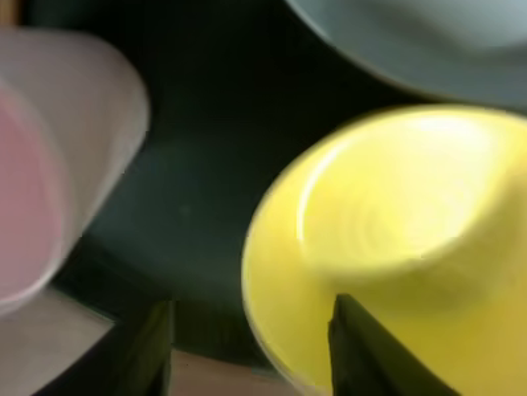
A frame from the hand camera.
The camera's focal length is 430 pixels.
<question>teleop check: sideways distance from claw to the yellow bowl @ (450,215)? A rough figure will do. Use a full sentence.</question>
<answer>To line the gripper up with the yellow bowl @ (450,215), it needs to move 3in to the right.</answer>
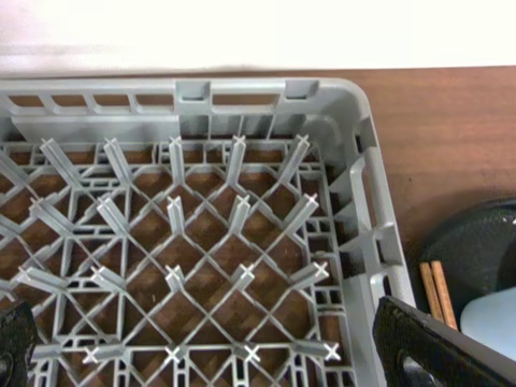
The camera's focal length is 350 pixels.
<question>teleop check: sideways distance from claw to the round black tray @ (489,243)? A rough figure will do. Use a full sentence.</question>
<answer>To line the gripper up with the round black tray @ (489,243), it needs to move 11in to the right.</answer>
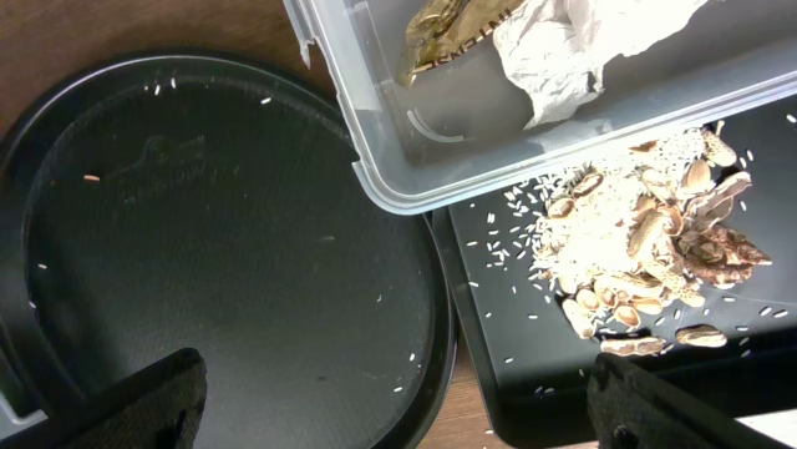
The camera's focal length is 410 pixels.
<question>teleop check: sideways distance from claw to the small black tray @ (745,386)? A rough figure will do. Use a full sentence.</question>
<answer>To line the gripper up with the small black tray @ (745,386), it needs to move 9in to the right.</answer>
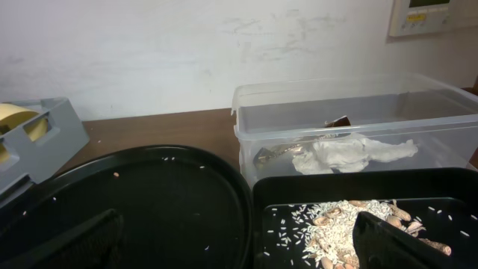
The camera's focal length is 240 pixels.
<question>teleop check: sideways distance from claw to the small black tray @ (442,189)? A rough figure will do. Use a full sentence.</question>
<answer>To line the gripper up with the small black tray @ (442,189), it needs to move 10in to the right.</answer>
